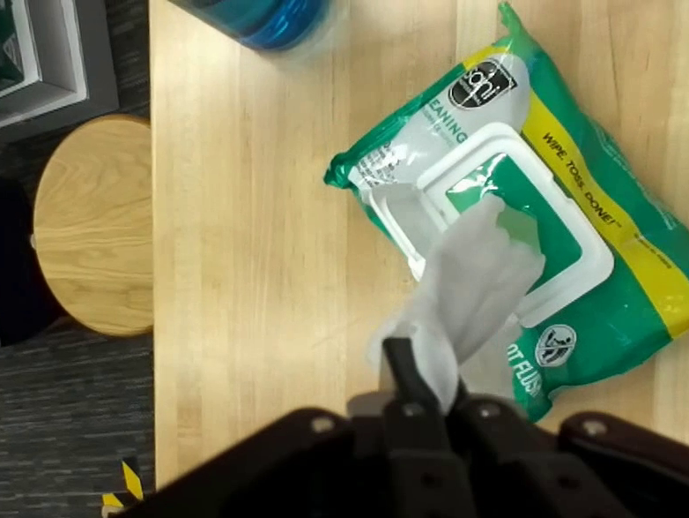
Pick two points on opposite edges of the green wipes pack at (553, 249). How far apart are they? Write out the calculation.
Physical span ≈ 21.4 cm
Endpoints: (416, 97), (649, 355)
Span in pixels = sqrt((649 - 416)^2 + (355 - 97)^2) = 348 px
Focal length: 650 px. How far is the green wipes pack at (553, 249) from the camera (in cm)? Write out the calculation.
Depth = focal length * physical span / span in pixels = 650 * 21.4 / 348 = 40.0 cm
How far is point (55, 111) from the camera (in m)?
1.802
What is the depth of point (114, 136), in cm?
98.6
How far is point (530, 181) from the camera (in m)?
0.380
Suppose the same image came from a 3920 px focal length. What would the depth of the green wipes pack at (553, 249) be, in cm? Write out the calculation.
Depth = focal length * physical span / span in pixels = 3920 * 21.4 / 348 = 241.1 cm
